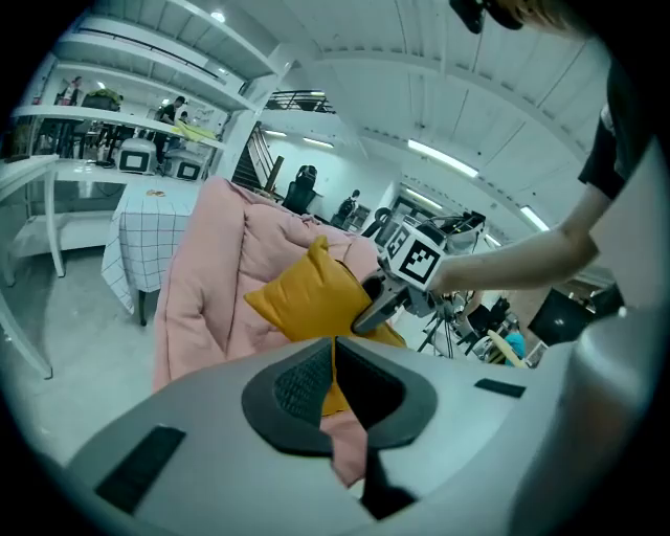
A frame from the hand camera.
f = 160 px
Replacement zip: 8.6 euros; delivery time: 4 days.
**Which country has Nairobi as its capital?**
Kenya

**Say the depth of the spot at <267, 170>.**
The distance between the lens and the spot at <267, 170> is 3548 mm.

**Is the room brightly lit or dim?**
Brightly lit

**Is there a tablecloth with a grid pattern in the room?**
Yes, a white tablecloth with a dark grid pattern hangs over a table on the left.

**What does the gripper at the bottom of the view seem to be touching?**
A mustard-yellow pillow

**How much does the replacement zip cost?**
8.6 euros

